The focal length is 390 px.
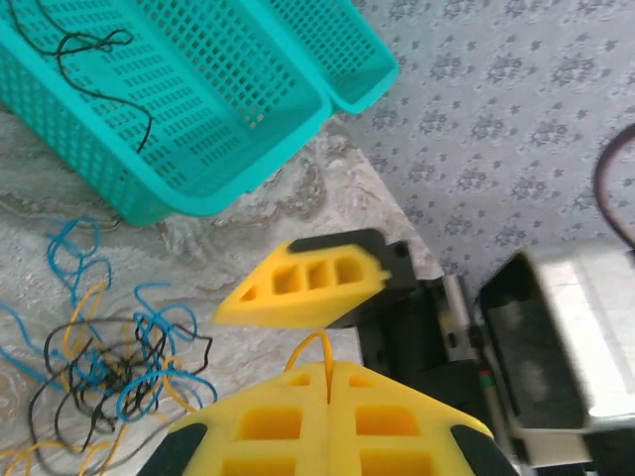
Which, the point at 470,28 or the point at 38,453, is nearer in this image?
the point at 38,453

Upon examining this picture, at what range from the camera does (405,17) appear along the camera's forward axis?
610 millimetres

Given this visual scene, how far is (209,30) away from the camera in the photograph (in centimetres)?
42.2

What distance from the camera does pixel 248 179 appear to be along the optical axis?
29.4 cm

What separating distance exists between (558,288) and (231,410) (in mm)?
77

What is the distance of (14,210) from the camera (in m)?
0.28

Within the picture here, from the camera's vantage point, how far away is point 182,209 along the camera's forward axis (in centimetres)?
24.4

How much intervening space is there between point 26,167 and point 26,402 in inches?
6.77

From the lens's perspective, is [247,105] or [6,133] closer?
[6,133]

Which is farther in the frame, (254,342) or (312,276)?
(254,342)

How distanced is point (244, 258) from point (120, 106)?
0.19 metres

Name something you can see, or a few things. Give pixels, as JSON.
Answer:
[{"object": "yellow cable", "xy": [320, 335]}]

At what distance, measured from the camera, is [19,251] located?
10.55 inches

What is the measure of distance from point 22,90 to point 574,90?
62.5 centimetres

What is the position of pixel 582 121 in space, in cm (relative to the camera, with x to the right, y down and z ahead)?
(36.6, -16.5, 54.1)

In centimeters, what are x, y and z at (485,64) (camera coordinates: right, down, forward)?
(24.4, -25.9, 57.6)

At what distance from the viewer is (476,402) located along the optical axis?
13.4cm

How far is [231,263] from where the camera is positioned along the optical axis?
380 millimetres
